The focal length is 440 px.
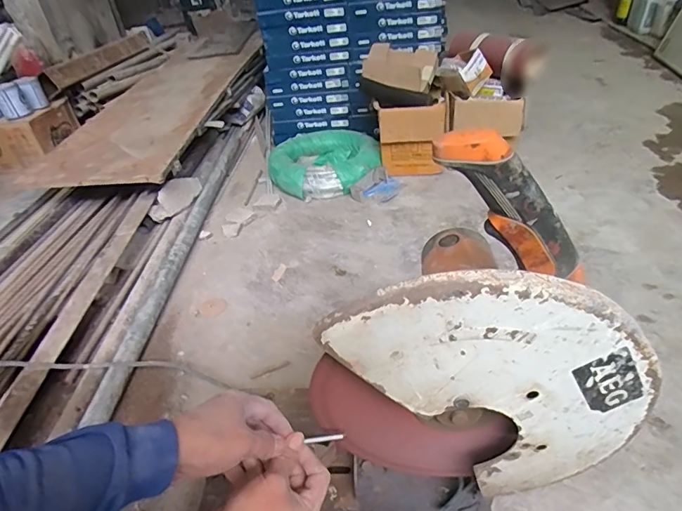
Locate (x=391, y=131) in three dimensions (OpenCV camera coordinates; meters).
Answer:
(0.179, -0.436, 1.560)

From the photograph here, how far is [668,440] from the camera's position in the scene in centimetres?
78.7

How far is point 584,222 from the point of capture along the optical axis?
4.297ft

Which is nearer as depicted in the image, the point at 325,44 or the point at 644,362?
the point at 644,362

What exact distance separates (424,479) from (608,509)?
30.2cm

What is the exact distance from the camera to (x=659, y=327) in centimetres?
98.7

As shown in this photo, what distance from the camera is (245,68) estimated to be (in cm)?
211.5

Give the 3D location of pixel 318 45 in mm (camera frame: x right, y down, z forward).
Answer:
(-83, -788, 1665)

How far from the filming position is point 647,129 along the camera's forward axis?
1758 mm

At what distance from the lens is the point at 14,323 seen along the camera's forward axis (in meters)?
1.102

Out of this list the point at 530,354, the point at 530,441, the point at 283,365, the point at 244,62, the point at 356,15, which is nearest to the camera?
the point at 530,354

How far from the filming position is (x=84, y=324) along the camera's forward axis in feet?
3.826

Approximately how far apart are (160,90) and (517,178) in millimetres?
1910

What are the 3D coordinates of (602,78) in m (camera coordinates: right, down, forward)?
(1.336, -0.905, 2.262)

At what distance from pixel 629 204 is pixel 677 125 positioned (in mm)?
701

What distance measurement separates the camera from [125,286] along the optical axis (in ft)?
3.996

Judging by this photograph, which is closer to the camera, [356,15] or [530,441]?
[530,441]

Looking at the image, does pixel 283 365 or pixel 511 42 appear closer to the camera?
pixel 283 365

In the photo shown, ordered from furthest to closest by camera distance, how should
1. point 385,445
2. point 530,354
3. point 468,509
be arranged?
1. point 468,509
2. point 385,445
3. point 530,354

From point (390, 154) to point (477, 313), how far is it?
50.82 inches

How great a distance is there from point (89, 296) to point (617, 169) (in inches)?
66.68

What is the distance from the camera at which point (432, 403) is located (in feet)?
1.331

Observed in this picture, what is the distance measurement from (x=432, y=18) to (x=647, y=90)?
1.205 m
